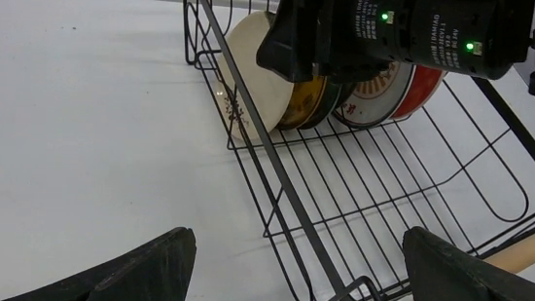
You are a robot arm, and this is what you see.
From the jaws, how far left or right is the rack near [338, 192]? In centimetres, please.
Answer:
Estimate: 3.7 cm to the right.
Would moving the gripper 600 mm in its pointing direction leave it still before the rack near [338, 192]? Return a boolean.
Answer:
False
